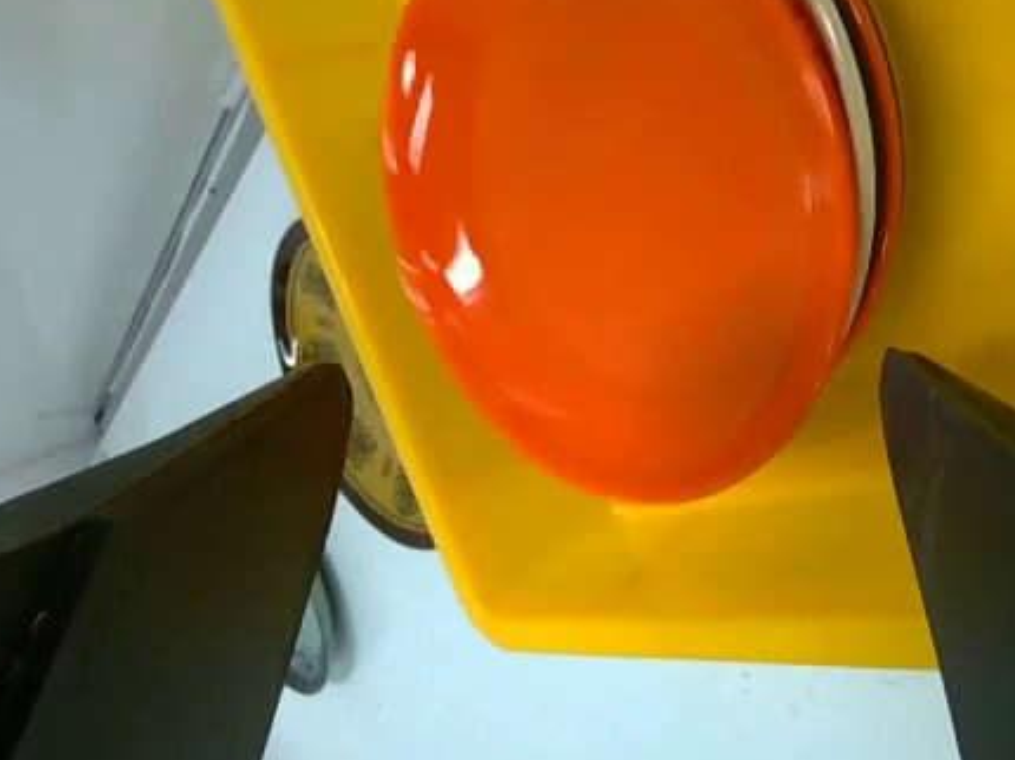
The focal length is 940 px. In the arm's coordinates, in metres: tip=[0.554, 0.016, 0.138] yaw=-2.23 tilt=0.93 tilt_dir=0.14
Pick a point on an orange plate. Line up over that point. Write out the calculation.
Orange plate: pixel (619, 156)
Spot straight below the gripper: (805, 298)
Gap right in the image: about -0.051 m
Gap up in the image: about 0.023 m
Image right, in the arm's axes = (cos(yaw), sin(yaw)) = (cos(-2.23), sin(-2.23)) = (-0.612, -0.790)
Image up, in the arm's axes = (-sin(yaw), cos(yaw)) = (0.790, -0.612)
Move = gap right * image right + gap up * image up = -0.051 * (-0.612, -0.790) + 0.023 * (0.790, -0.612) = (0.049, 0.026) m
Goal = tip + move = (0.554, 0.016) + (0.049, 0.026) = (0.603, 0.042) m
Distance to move = sqrt(0.049^2 + 0.026^2) = 0.055 m
Lined up before moving (within 0.02 m)? 0.055 >= 0.02, so no
